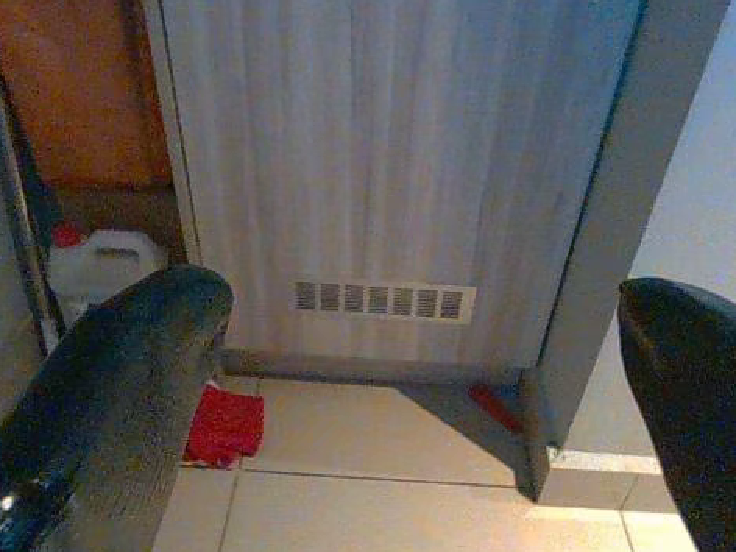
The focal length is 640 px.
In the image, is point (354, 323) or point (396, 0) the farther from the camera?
point (354, 323)

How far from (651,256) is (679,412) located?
0.619m

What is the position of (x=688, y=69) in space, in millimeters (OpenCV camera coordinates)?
(285, -183, 550)

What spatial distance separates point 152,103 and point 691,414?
873 millimetres

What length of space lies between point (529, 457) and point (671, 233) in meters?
0.460

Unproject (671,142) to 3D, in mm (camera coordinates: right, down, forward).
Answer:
(282, -123, 579)

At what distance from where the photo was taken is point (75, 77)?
0.836m

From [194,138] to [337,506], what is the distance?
1.767ft

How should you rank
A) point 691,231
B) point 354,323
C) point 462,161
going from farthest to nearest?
1. point 354,323
2. point 462,161
3. point 691,231

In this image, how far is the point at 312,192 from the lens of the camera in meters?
0.819

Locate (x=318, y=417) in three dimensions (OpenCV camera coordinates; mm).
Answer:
(-78, 224, 1014)

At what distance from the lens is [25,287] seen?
3.568 feet

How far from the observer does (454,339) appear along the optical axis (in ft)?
3.162

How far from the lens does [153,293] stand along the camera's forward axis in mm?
87

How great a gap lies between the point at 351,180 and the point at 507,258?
241 mm

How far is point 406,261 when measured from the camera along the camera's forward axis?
87.8cm

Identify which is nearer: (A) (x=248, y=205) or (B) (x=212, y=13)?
(B) (x=212, y=13)

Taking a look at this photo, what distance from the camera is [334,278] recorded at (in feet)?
2.960

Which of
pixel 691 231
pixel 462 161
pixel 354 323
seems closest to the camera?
pixel 691 231

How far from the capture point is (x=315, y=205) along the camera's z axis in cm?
83.1

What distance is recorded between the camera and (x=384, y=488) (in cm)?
92.3

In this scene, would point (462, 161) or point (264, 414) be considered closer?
point (462, 161)

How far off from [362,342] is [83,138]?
1.661 feet
